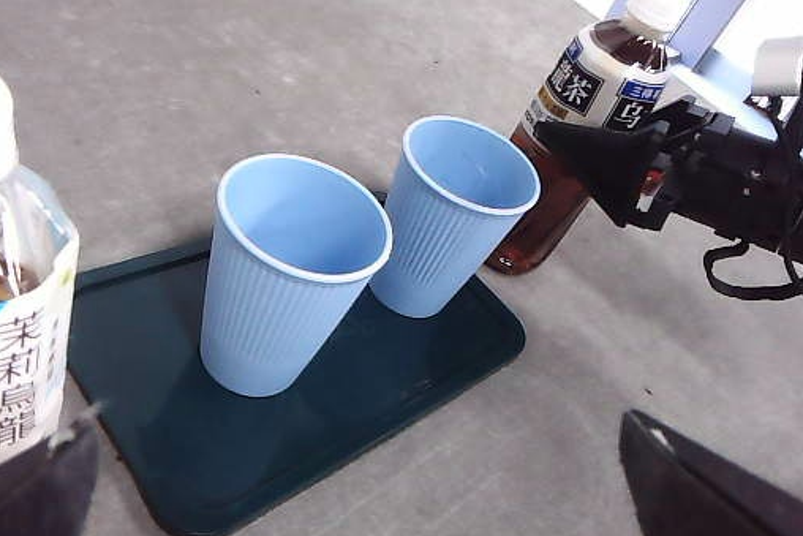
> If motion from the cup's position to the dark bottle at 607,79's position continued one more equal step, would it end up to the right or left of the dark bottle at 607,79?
right
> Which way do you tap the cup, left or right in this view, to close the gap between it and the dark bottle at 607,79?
right
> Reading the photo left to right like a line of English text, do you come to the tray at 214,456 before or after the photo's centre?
before
